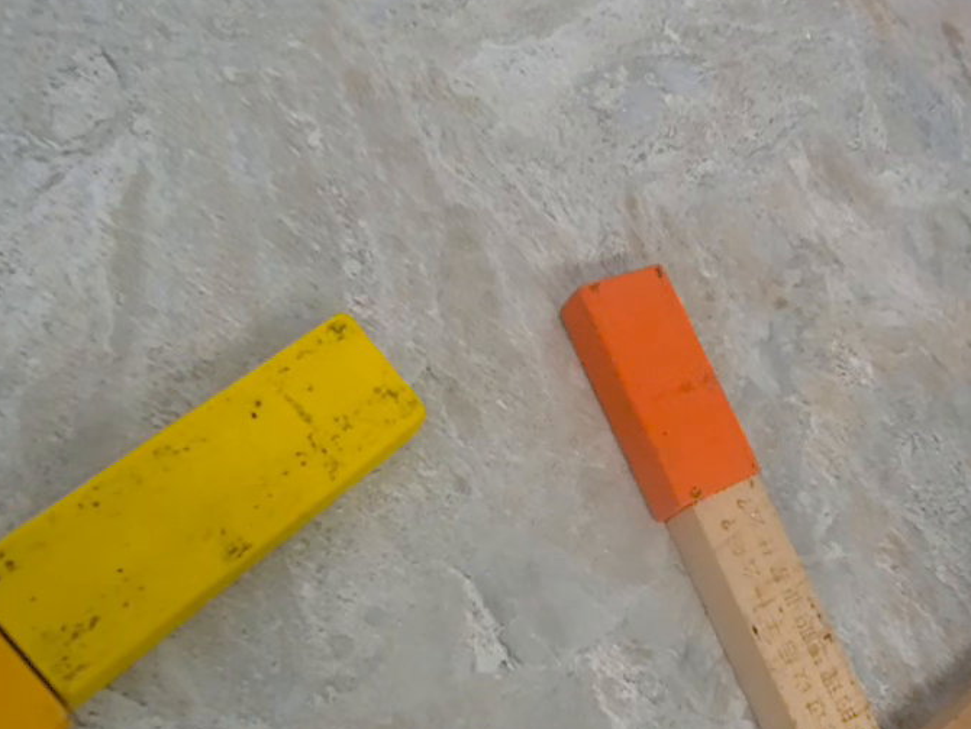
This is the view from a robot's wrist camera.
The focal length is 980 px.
> For my lab report, what is the width of the yellow block, in centimetres?
Somewhere near 3.1 centimetres.
> Actual length of the yellow block, please. In centimetres, please.
My estimate is 8.8 centimetres.
> Estimate how far from the lens the yellow block is. In centimetres, please.
Approximately 19.1 centimetres.
